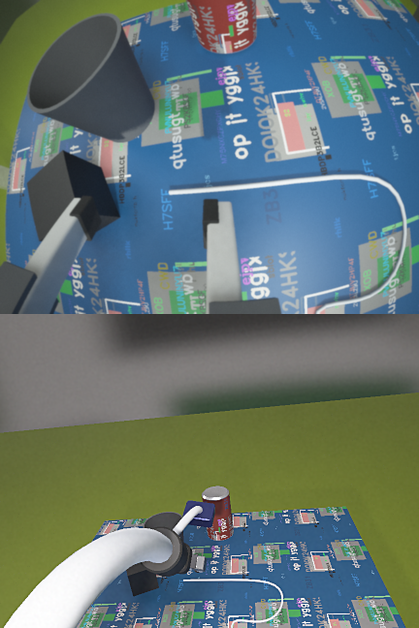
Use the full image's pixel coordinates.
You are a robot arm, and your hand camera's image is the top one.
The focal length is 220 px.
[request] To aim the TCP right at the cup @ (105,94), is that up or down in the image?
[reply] Up
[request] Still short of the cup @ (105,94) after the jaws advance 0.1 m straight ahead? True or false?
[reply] False
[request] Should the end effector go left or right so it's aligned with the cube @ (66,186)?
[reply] Left
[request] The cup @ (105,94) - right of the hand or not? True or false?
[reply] False
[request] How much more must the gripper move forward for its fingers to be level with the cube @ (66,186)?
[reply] 0.022 m
